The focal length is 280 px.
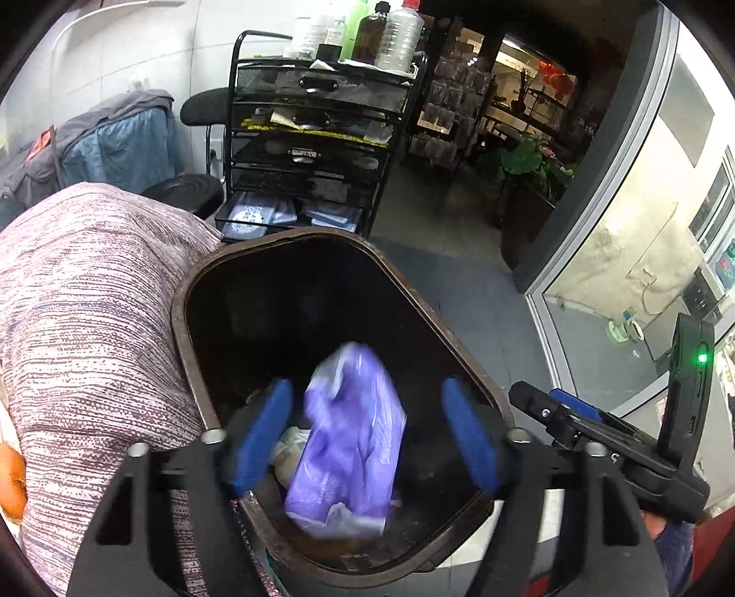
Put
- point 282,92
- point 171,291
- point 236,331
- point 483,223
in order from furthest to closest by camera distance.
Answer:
point 483,223 > point 282,92 > point 236,331 > point 171,291

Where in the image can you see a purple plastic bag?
(349, 441)

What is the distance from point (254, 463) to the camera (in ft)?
0.23

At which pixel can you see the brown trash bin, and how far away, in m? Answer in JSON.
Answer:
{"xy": [437, 331], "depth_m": 0.247}

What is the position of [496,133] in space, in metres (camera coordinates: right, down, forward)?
(1.666, -2.286, 2.918)

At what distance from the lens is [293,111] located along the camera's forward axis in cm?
41.4

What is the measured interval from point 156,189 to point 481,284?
1.49 metres

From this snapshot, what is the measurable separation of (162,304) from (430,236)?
1592 mm

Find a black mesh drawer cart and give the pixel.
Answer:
[317,138]

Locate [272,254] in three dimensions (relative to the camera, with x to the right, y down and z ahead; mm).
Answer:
(-97, -54, 270)

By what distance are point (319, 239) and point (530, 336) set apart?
1.28 m

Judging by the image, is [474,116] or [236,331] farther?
[474,116]

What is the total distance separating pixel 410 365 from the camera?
29.0 cm

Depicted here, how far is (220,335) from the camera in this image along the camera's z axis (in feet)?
0.90

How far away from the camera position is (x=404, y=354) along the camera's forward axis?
292 millimetres

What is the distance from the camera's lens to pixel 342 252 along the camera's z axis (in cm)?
30.2

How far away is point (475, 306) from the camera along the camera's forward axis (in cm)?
128.2

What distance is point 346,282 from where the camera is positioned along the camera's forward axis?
0.32 m

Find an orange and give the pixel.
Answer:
[12,478]

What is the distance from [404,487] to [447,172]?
2.82 meters

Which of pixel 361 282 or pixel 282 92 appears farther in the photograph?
pixel 282 92
